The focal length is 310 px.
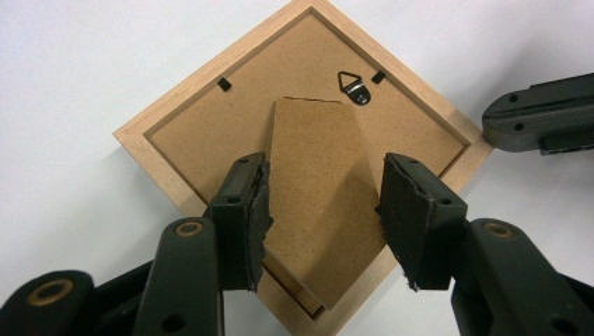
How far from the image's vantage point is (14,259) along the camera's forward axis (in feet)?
0.455

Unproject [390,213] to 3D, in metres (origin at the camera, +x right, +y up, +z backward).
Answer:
(0.028, -0.013, -0.090)

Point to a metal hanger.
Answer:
[355, 87]

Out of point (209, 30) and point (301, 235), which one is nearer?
point (301, 235)

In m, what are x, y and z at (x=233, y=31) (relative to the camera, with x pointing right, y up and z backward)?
(-0.038, 0.082, -0.182)

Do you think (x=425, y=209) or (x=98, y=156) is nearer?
(x=425, y=209)

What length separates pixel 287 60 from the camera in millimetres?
147

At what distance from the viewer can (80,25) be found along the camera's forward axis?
177 mm

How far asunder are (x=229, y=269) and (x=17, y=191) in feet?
0.467

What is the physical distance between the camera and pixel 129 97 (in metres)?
0.165

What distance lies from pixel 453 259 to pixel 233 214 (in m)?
0.052

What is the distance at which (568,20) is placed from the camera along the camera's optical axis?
0.200 meters

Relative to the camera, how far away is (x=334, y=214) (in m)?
0.097

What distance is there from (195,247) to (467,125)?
129mm

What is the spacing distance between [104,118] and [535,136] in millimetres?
200

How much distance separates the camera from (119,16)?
0.180m

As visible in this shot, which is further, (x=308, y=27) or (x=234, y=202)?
(x=308, y=27)

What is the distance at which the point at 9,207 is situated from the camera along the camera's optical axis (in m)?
0.145
